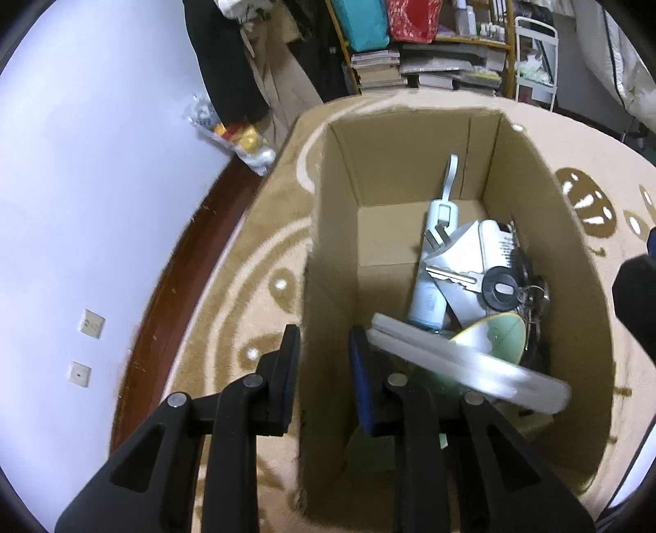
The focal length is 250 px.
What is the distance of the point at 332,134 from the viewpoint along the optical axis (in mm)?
169

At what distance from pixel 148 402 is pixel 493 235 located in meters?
1.19

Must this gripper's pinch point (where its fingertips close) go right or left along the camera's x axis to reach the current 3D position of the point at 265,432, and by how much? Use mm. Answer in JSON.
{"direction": "left", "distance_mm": 19}

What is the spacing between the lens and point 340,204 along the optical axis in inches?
6.91

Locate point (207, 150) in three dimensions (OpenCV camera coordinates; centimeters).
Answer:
(-51.3, -51.6, 94.2)

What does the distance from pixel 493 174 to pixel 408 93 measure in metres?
0.31

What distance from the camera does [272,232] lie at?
0.30 metres

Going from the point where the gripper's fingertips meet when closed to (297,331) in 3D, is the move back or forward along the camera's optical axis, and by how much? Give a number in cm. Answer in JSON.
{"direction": "back", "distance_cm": 2.6}

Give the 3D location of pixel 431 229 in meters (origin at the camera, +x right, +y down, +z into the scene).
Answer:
(0.086, -0.031, 0.188)

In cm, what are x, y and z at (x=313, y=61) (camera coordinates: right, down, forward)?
(-4.5, -82.9, 76.5)

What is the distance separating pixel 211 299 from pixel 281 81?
89.8cm

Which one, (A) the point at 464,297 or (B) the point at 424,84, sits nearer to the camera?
(A) the point at 464,297

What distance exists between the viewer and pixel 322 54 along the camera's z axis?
0.77 m

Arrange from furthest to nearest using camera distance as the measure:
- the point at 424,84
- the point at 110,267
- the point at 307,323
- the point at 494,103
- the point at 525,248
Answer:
the point at 424,84
the point at 110,267
the point at 494,103
the point at 525,248
the point at 307,323

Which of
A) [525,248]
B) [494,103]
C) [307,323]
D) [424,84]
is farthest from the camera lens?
[424,84]

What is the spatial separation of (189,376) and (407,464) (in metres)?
0.27

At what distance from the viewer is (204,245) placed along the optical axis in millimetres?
1007

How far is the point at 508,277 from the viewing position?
12.8 centimetres

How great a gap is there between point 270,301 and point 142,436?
0.21m

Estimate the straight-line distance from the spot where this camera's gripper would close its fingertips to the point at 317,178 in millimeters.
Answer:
87

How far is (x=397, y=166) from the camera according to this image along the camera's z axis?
0.20 meters

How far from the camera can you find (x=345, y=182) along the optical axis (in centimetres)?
19.8

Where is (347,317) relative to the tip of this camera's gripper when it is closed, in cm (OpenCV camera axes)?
(1.5, -0.2, 3.4)

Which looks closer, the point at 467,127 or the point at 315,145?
the point at 467,127

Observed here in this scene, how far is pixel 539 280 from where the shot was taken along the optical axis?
4.67 inches

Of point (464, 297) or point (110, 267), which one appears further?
point (110, 267)

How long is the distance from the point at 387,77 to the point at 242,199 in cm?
82.7
